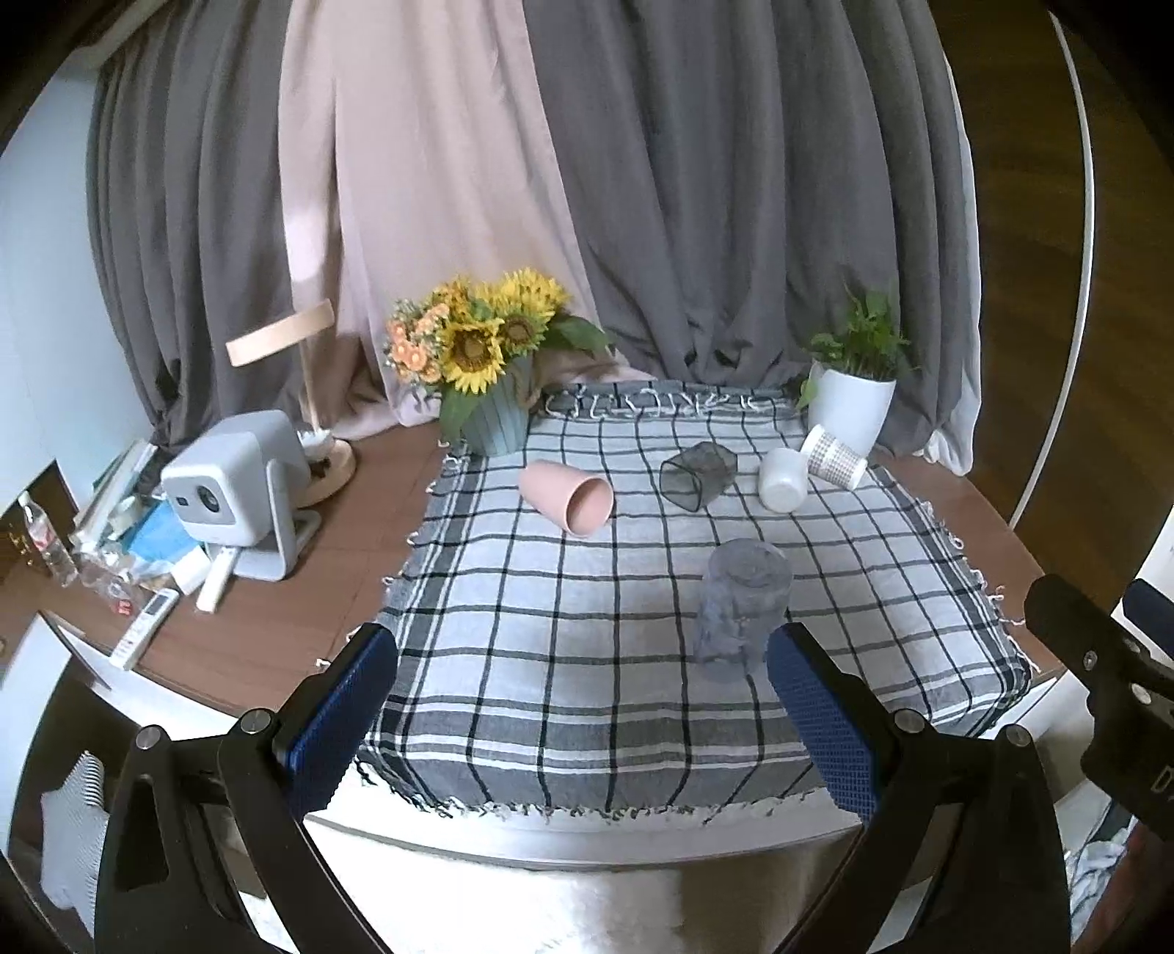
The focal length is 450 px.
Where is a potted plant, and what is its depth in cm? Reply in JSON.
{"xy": [855, 390], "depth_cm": 54.1}
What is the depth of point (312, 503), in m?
0.614
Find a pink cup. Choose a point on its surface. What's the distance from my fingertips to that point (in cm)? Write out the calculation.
Where the fingertips would meet: pixel (580, 616), depth ≈ 13.1 cm
Pink cup: pixel (567, 494), depth ≈ 49.1 cm
Forward = object depth - fingertip depth = 49.1 - 13.1 = 36.0 cm
Right of the fingertips ≈ -1.5 cm
Down from the fingertips ≈ -4.0 cm
Straight-line distance = √(forward² + right² + down²) = √(36.0² + (-1.5)² + (-4.0)²) = 36.3 cm
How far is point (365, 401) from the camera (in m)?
0.816
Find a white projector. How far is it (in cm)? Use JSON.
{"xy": [235, 492], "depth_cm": 39.1}
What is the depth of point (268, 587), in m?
0.476
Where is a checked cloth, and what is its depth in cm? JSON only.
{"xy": [588, 646], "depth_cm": 40.3}
